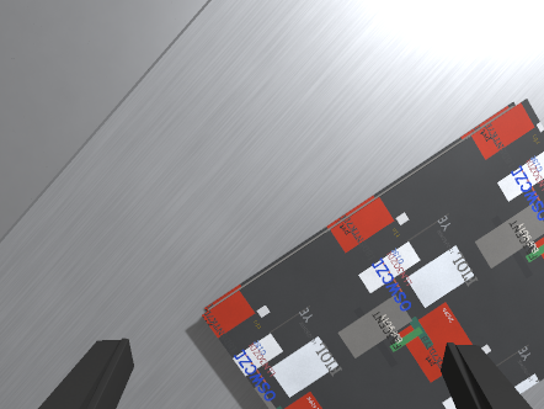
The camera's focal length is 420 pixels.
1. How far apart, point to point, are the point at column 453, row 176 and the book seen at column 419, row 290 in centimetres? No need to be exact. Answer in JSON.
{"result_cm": 6}
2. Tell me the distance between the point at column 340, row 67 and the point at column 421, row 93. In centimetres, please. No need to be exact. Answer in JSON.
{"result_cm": 5}
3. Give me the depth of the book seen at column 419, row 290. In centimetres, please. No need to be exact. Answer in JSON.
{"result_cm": 23}
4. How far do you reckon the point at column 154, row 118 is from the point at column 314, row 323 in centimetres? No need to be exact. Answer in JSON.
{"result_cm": 14}
